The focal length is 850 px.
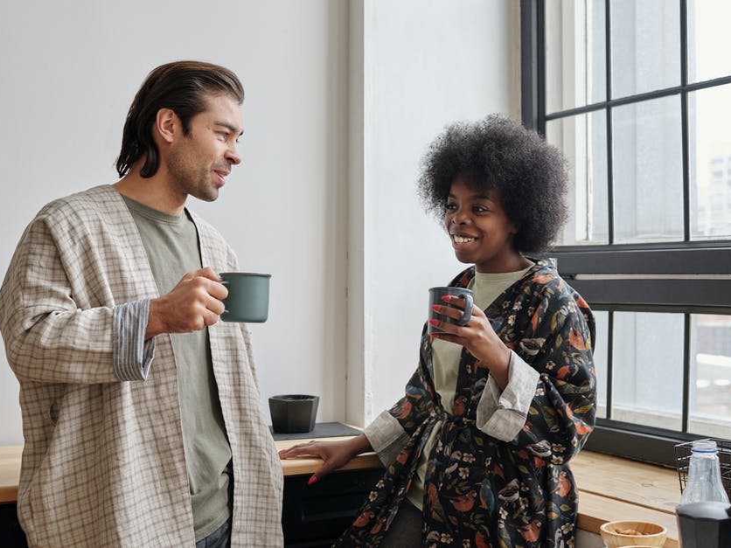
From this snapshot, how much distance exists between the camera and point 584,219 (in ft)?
8.80

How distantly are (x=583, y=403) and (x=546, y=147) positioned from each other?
63 cm

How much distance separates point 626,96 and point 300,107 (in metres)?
0.99

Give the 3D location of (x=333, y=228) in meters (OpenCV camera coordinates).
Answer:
(-0.10, -0.14, 2.65)

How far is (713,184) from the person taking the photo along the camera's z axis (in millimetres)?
2226

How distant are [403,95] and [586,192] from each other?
0.66 metres

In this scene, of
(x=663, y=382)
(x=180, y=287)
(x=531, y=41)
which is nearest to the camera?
(x=180, y=287)

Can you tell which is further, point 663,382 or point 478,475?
point 663,382

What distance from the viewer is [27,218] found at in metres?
2.25

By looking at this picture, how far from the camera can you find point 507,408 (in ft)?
5.26

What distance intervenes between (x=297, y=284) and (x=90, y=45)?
0.88m

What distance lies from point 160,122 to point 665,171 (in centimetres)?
142

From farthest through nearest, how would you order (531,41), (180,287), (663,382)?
(531,41), (663,382), (180,287)

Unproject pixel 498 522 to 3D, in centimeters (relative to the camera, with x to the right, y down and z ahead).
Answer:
(27, 50, 169)

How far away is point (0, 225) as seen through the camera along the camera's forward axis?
2.23 m

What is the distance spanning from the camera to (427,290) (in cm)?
273

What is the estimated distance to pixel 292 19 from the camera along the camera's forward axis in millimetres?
2613

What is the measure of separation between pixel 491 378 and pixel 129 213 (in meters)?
0.79

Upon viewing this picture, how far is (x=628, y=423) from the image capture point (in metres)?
2.45

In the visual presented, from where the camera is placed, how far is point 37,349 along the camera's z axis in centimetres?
152

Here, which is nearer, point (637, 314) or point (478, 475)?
point (478, 475)

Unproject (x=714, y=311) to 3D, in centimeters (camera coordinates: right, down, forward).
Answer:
(92, 10, 217)
